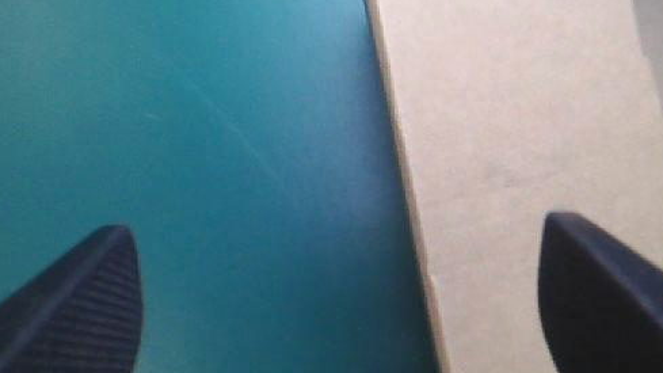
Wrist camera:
Q1. How far must the end effector move forward until its tips are level with the box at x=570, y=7 in inches? No need to be exact.
A1. 5

Q2. Exercise: find the lateral displacement from the fingertips to the box. Report lengths in inches. No need to be exact. Positive means right.
A2. +3

